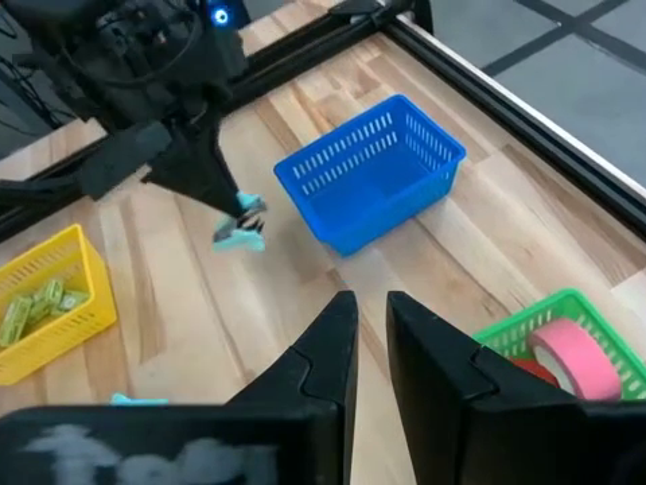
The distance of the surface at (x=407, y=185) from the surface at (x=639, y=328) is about 23.8 cm.
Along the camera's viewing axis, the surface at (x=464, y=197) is 42.7 cm out.
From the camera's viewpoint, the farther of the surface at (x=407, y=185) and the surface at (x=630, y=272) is the surface at (x=407, y=185).
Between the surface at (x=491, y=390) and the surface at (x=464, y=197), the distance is 39.0 cm.
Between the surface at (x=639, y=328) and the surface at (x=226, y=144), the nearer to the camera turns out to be the surface at (x=639, y=328).
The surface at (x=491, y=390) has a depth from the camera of 6.1 cm.
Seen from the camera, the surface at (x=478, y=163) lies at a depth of 44.5 cm.
